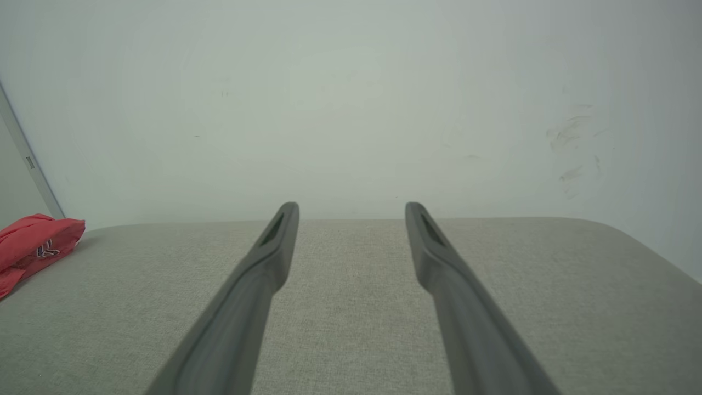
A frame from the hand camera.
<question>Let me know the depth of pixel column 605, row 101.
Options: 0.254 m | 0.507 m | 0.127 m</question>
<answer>0.507 m</answer>
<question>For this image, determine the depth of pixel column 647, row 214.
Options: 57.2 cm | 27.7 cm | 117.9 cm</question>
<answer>57.2 cm</answer>
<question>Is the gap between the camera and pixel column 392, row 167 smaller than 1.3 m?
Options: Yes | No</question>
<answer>Yes</answer>
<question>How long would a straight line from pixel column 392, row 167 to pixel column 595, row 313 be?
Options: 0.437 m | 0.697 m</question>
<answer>0.437 m</answer>
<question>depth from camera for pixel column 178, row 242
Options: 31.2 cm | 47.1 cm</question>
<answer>47.1 cm</answer>
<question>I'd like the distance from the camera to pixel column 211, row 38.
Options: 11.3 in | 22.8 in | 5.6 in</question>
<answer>22.8 in</answer>
